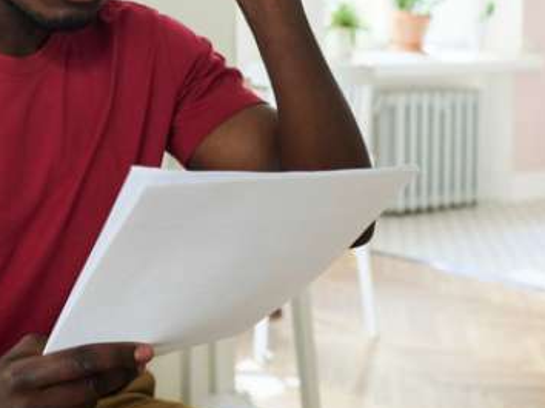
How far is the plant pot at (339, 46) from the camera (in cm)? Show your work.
Edges: (341, 28), (341, 62)
True size ~ 14.4 cm
Apparent size = 62 - 28 = 34 px
Focal length ~ 1240 px
Depth = focal length * true size / apparent size = 1240 * 14.4 / 34 = 525.2 cm
